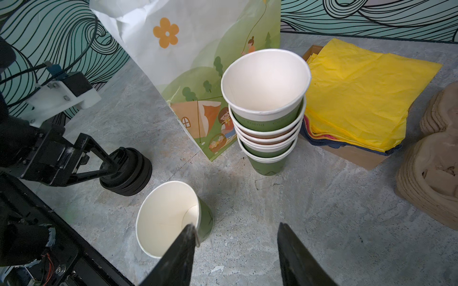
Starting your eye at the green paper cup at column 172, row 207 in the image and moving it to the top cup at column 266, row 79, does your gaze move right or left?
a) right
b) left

a)

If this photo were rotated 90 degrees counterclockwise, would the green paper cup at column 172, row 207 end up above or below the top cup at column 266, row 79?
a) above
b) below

b)

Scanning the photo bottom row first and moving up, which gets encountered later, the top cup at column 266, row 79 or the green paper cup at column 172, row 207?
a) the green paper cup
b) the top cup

b)

